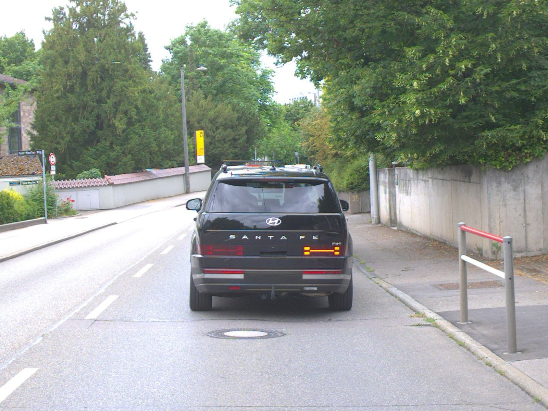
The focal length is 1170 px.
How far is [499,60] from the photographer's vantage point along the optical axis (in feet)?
60.8

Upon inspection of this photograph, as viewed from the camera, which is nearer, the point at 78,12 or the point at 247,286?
the point at 247,286

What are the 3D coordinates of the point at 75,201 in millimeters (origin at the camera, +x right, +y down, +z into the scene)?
(-10028, -219, 59055)

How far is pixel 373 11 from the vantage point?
19.5 metres

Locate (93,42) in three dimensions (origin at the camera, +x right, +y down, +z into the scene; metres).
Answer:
(-11.33, -10.12, 73.36)

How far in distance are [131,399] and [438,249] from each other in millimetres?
14879

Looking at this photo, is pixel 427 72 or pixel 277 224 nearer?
pixel 277 224

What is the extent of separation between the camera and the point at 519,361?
9.78 metres

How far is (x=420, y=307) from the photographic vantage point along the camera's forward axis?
1429 cm

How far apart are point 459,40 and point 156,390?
453 inches

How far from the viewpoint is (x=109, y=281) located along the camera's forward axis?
18.4m

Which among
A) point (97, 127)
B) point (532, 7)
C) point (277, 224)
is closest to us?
point (277, 224)

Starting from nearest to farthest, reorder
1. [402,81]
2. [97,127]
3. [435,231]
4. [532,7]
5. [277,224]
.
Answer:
[277,224]
[532,7]
[402,81]
[435,231]
[97,127]

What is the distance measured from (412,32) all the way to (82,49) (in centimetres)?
6019

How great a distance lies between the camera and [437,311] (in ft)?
45.1

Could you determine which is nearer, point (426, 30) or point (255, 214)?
point (255, 214)

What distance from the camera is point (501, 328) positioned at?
11820 mm

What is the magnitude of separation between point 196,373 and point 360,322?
3.99 m

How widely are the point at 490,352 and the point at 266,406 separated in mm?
2932

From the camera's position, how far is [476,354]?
10.5 metres

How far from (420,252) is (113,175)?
52209 mm

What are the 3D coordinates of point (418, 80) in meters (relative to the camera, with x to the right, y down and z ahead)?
(2.30, -1.98, 18.76)

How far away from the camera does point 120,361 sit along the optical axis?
10.3 meters
